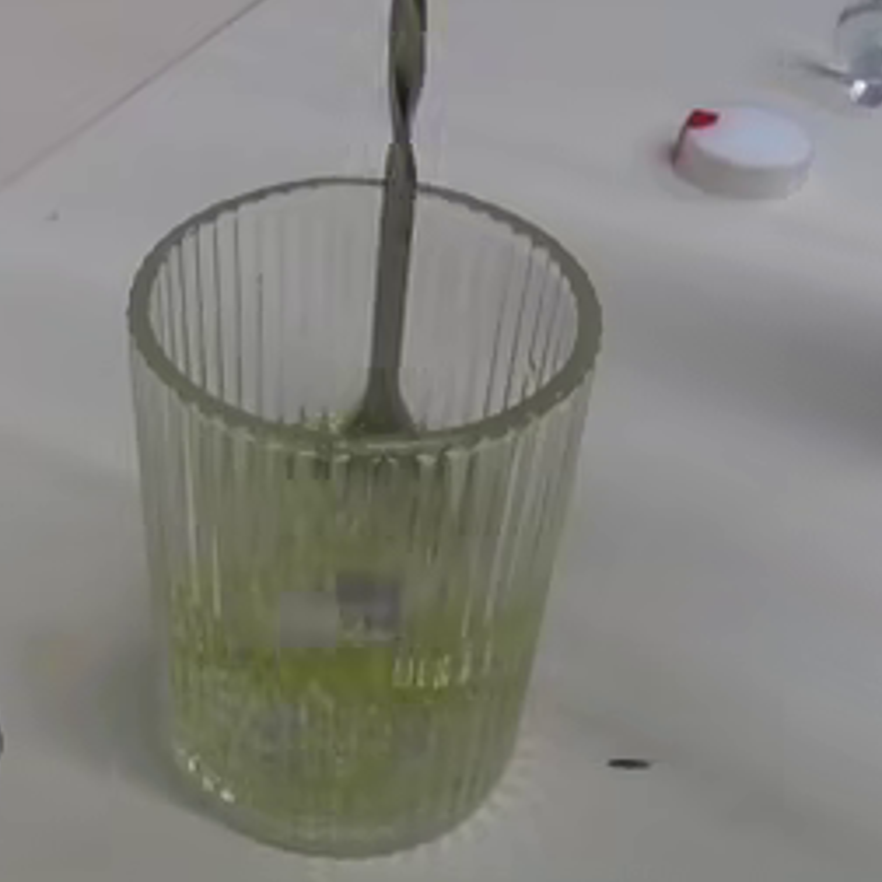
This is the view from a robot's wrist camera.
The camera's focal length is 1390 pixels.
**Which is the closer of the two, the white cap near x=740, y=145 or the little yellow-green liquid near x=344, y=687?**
The little yellow-green liquid

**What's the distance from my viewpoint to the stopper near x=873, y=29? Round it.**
Approx. 44 cm

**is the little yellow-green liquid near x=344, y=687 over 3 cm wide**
Yes

